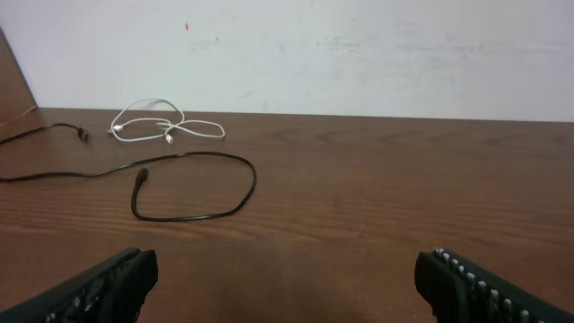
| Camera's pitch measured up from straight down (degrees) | 58 |
